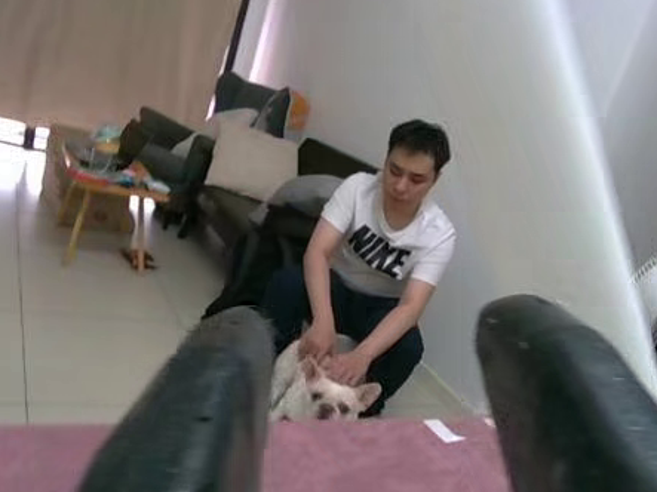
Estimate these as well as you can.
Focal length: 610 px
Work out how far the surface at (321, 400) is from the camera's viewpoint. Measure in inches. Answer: approximately 56.5 inches
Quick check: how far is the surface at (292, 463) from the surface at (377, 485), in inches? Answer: approximately 3.4 inches
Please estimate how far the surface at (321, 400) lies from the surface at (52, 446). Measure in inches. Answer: approximately 38.4 inches
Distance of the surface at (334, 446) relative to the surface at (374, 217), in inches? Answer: approximately 46.9 inches
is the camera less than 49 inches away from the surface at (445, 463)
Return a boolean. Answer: true
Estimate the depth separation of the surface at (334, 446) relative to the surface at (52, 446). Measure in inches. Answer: approximately 5.1 inches
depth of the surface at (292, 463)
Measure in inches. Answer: approximately 23.1 inches
